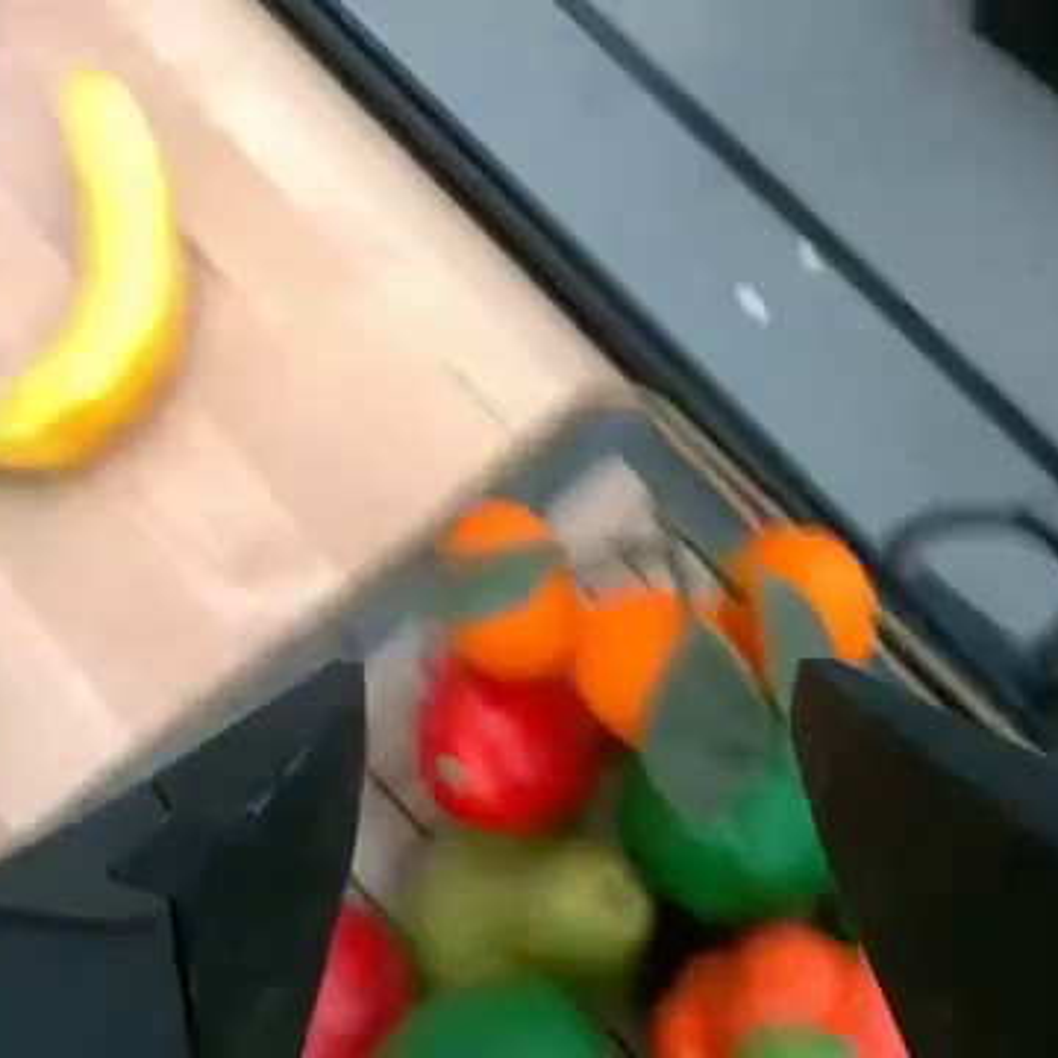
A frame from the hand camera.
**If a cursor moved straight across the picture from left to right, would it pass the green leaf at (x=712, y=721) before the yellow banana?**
no

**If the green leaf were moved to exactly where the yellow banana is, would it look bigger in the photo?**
no

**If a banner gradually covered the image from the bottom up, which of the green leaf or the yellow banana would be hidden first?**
the green leaf

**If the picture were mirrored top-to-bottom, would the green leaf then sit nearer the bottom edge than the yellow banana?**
no

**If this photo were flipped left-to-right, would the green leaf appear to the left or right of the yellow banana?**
left

